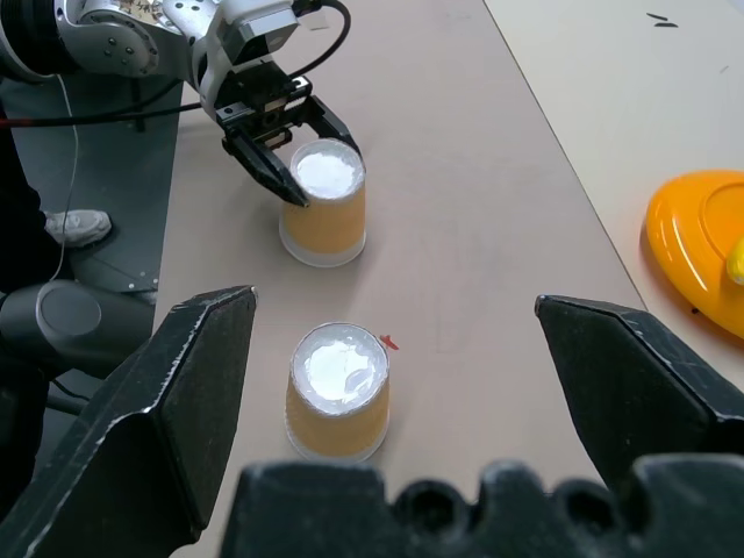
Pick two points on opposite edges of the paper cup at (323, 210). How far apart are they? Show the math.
Real size ≈ 9.8 cm
Edges: (323, 140), (323, 266)
Size in the image = 266 − 140 = 126 px
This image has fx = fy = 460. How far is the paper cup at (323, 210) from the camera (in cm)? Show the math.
Depth = focal length × real size ÷ size in the image = 460 × 9.8 ÷ 126 = 35.8 cm
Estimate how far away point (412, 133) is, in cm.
47.5
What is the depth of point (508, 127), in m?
0.495
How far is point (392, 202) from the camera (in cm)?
41.9
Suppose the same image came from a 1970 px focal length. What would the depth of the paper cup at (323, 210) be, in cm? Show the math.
Depth = focal length × real size ÷ size in the image = 1970 × 9.8 ÷ 126 = 153.2 cm
